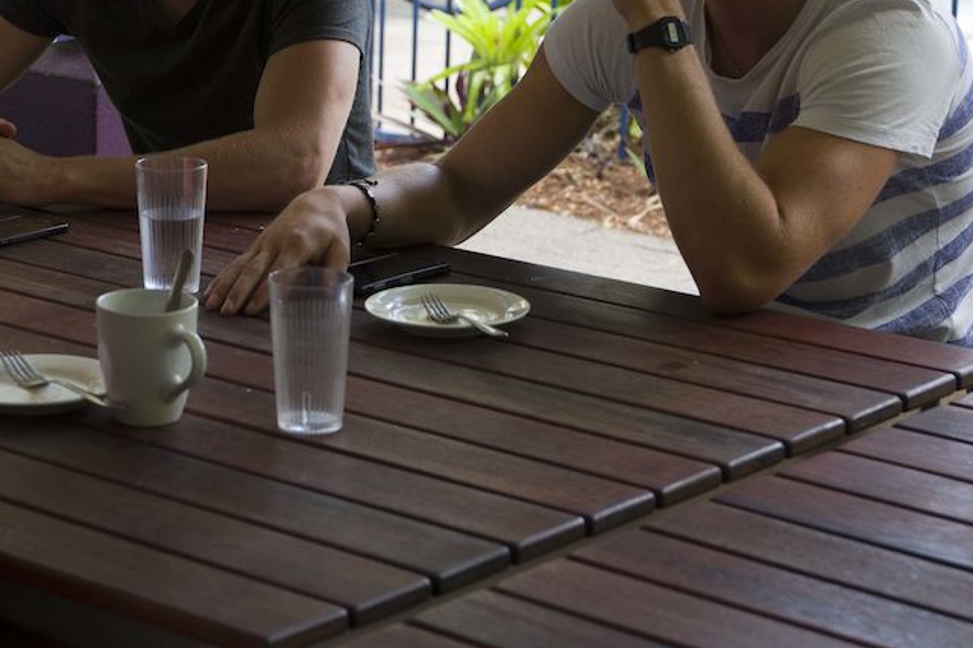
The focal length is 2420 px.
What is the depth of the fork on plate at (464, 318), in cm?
267.2
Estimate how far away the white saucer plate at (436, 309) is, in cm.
270.3
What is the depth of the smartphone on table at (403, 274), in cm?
286.9
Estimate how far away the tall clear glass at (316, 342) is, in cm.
225.6
